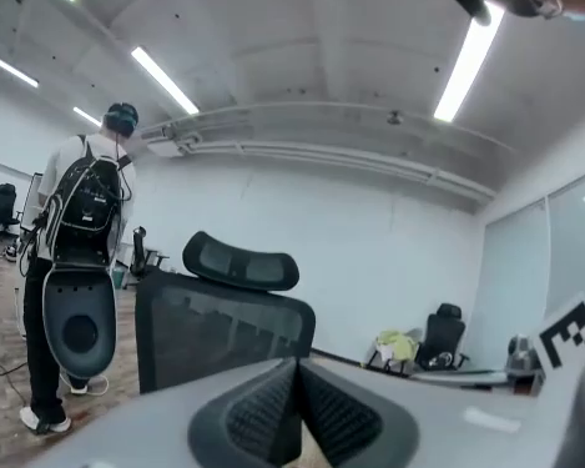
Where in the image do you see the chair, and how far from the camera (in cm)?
[218, 335], 43.9 cm

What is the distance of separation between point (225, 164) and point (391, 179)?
118.46 inches

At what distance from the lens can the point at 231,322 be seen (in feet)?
1.56

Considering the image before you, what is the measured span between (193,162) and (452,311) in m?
5.34

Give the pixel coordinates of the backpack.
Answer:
(89, 215)

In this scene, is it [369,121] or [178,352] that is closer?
[178,352]

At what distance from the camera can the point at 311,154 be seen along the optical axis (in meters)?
2.68

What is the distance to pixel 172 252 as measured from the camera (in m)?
3.22

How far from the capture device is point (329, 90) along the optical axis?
8.335 ft

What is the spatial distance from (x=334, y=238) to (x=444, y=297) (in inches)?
71.59

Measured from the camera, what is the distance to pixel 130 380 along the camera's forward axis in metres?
0.80

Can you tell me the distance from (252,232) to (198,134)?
2.30m

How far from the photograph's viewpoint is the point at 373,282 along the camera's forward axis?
2.42m

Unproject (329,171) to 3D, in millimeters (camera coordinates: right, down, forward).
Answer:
(610, -1036, 3063)

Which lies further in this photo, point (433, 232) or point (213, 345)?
point (433, 232)

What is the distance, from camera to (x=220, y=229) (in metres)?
3.14

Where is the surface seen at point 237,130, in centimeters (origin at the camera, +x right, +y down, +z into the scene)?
(-105.4, -205.4, 347.3)

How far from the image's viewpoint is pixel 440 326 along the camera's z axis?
1.94m

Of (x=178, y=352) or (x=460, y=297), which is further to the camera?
(x=460, y=297)
